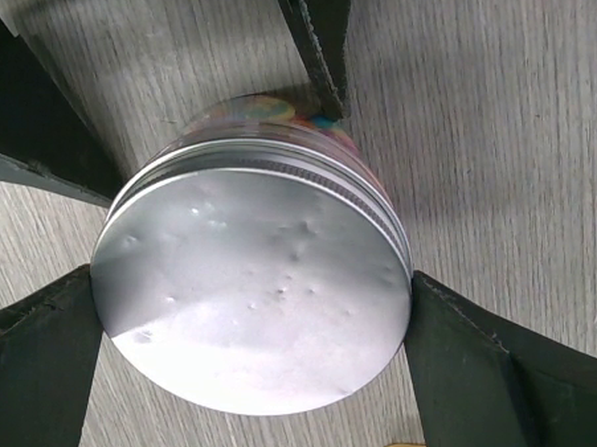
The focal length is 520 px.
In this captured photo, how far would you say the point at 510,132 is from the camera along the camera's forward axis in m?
0.187

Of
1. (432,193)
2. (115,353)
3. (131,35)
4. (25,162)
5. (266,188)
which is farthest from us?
(115,353)

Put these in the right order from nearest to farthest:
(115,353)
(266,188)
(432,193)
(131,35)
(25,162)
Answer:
(266,188) < (25,162) < (131,35) < (432,193) < (115,353)

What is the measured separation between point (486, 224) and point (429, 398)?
0.314 ft

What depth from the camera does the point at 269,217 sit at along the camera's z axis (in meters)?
0.116

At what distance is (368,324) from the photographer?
131 millimetres

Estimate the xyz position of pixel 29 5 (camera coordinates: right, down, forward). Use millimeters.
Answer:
(-92, -75, 171)

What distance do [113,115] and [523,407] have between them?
0.161 m

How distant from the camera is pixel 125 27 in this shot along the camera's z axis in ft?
0.570

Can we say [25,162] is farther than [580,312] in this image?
No

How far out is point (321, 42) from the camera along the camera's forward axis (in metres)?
0.133

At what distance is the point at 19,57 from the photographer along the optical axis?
0.507 ft

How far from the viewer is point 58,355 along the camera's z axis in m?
0.110

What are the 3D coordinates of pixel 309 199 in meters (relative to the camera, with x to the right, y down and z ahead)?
(0.002, -0.005, 0.113)

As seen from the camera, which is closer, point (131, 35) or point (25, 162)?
point (25, 162)

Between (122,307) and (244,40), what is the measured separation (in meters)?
0.099

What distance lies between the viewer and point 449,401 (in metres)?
0.111

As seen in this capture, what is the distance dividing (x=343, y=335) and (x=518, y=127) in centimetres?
10.5

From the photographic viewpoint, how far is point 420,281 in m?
0.128

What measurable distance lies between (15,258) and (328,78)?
15.0 centimetres

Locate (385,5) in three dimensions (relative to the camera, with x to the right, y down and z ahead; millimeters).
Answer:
(29, -72, 171)

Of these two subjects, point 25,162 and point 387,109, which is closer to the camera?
point 25,162
